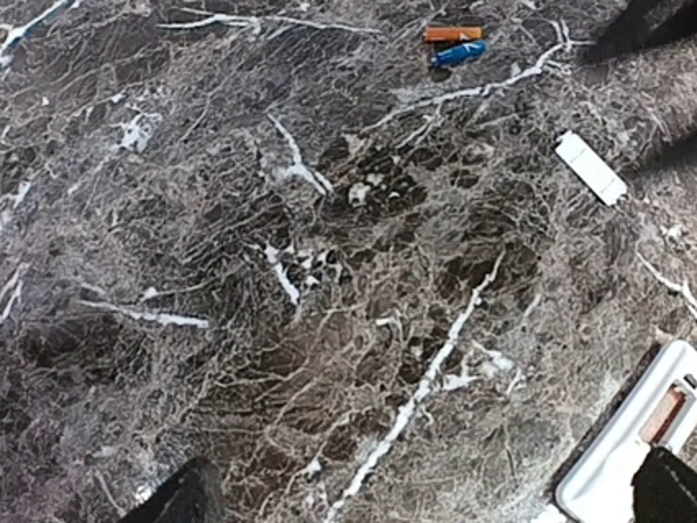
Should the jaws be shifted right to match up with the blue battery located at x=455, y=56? yep
